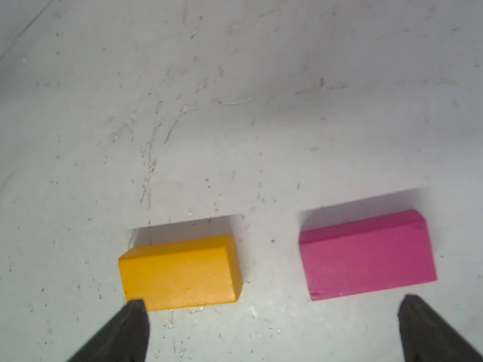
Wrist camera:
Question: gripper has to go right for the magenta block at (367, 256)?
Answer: Yep

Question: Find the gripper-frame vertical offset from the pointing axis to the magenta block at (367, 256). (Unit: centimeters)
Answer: The TCP, moving up or down in the gripper frame to center on the magenta block at (367, 256), needs to go 2.3 centimetres down.

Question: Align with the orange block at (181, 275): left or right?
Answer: The side of the gripper that the orange block at (181, 275) is on is the left.

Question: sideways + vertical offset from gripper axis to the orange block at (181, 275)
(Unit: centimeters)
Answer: In the gripper frame, pointing the fingers straight at the orange block at (181, 275) calls for a shift of 4.7 centimetres left and 4.0 centimetres down.

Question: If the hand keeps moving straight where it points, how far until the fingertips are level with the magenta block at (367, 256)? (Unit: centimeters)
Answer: The magenta block at (367, 256) lies ahead of the gripper tips, along the gripper axis, by 4.5 centimetres.

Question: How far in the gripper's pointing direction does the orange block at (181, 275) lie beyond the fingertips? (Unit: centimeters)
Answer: The gripper's remaining advance to be level with the orange block at (181, 275) is 4.9 centimetres.

